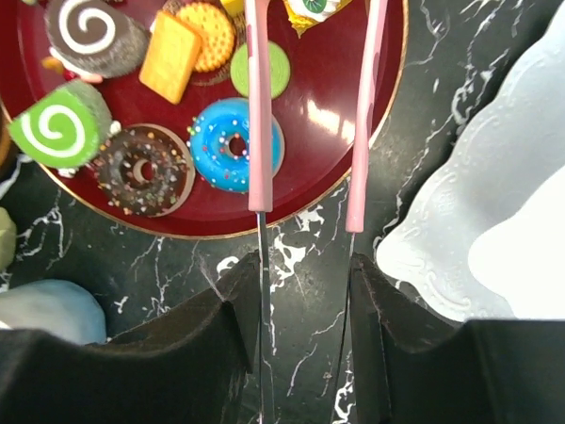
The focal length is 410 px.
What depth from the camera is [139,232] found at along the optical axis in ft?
1.14

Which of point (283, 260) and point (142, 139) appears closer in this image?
point (142, 139)

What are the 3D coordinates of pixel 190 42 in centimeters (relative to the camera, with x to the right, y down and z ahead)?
(-6.2, -11.6, 28.9)

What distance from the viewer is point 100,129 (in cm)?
30.2

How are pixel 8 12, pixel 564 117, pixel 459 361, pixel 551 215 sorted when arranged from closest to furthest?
pixel 459 361 < pixel 551 215 < pixel 564 117 < pixel 8 12

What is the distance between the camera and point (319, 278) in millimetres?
333

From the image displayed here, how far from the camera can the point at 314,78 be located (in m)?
0.31

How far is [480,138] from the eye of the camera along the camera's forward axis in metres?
0.29

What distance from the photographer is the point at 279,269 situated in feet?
1.10

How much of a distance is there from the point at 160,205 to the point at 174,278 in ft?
0.24

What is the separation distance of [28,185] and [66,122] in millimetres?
91

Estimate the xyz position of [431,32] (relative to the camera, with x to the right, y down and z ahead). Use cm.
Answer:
(11.3, -13.6, 29.8)

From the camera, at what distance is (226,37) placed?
301 mm

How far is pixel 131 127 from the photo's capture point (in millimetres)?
307

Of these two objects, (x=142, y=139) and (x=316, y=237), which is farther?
(x=316, y=237)

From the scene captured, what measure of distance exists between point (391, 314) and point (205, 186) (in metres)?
0.26

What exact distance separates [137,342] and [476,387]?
57 mm

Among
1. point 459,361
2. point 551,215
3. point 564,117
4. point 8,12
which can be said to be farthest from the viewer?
point 8,12

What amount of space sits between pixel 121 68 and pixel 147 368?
0.30m

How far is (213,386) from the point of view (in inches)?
2.93

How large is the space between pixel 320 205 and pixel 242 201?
62 millimetres

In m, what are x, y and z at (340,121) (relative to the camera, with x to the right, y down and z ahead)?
(0.045, -0.070, 0.311)

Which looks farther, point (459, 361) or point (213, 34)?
point (213, 34)
